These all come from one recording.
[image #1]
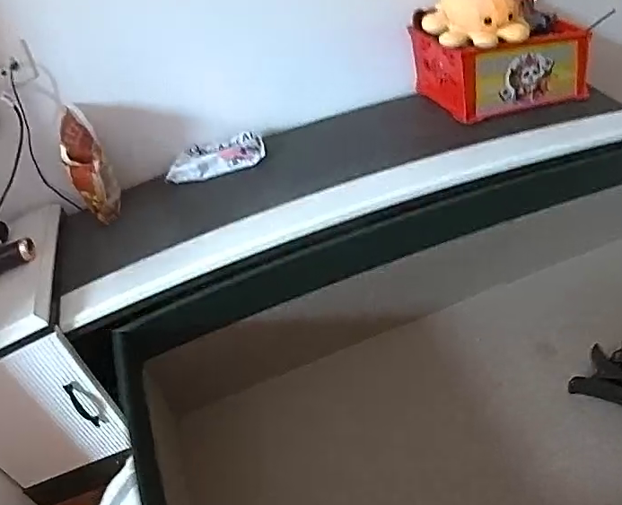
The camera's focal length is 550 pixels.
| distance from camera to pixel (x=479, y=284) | 24.1 centimeters |
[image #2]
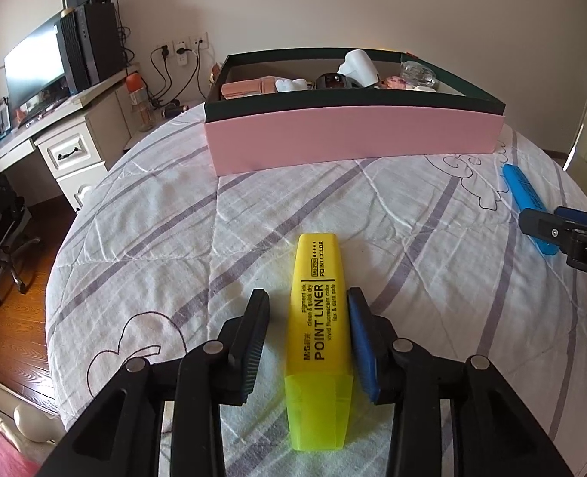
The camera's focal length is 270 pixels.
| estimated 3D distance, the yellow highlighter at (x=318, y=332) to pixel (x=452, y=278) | 8.4 centimeters |
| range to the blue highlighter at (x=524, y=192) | 15.2 centimeters |
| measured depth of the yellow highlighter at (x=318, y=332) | 9.2 centimeters |
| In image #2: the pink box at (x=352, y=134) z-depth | 18.8 centimeters |
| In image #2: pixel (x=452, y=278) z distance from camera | 12.4 centimeters |
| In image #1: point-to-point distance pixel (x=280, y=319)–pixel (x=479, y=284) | 9.2 centimeters |
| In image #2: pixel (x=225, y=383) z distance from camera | 6.7 centimeters |
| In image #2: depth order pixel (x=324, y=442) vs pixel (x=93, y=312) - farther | Pixel (x=93, y=312) |
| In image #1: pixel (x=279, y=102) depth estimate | 113.5 centimeters |
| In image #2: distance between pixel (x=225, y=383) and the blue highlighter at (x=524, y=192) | 23.8 centimeters |
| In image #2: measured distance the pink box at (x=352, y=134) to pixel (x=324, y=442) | 19.4 centimeters |
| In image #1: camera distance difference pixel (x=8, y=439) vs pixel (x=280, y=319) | 66.4 centimeters |
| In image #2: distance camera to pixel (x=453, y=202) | 16.5 centimeters |
